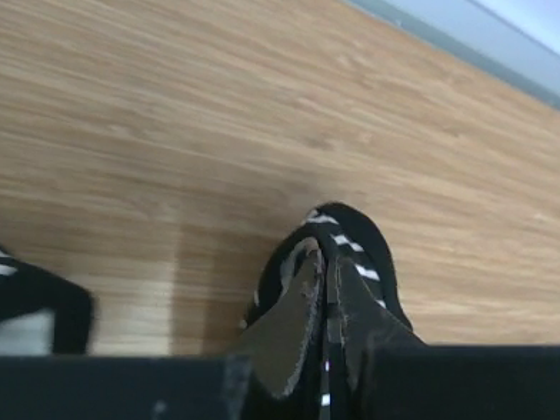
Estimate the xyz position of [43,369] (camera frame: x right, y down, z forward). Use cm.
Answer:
(-1.4, 1.0, 3.5)

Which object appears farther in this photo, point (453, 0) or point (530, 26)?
point (530, 26)

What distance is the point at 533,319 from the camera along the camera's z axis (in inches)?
11.22

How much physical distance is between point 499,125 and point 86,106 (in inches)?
7.22

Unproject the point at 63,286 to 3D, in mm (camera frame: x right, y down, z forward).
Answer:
(-56, 20, 153)

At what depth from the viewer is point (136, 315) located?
17.2 cm

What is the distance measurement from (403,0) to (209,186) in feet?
0.397

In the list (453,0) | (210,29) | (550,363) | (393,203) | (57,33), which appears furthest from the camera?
(453,0)

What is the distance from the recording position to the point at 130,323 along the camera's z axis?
17.1 centimetres

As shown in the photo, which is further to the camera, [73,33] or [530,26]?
[530,26]

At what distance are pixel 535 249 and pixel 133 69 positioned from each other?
0.715ft

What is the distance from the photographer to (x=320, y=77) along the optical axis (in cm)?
19.9

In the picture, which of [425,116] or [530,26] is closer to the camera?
[425,116]

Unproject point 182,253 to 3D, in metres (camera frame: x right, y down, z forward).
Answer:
(-0.030, 0.013, 0.177)

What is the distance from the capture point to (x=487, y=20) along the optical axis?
26.1 cm

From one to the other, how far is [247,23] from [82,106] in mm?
59

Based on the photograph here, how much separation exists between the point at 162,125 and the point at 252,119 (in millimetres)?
30

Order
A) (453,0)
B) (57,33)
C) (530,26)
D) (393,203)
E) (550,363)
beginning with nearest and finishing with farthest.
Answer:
1. (550,363)
2. (57,33)
3. (393,203)
4. (453,0)
5. (530,26)

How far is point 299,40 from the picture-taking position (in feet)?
0.632

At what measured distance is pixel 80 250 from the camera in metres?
0.162

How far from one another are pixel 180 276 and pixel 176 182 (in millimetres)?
29

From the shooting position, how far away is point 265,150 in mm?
189

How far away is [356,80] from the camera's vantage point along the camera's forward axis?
20.7 cm
